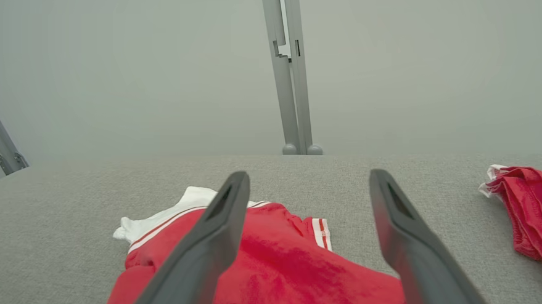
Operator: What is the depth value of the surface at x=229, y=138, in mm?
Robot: 863 mm
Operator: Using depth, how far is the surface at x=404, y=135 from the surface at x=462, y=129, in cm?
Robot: 12.9 cm
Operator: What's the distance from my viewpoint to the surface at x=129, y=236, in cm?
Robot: 30.3 cm
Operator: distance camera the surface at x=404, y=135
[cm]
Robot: 70.4 cm
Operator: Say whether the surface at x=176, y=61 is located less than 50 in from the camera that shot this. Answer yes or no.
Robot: yes
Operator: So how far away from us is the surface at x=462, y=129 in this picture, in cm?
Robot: 65.6 cm
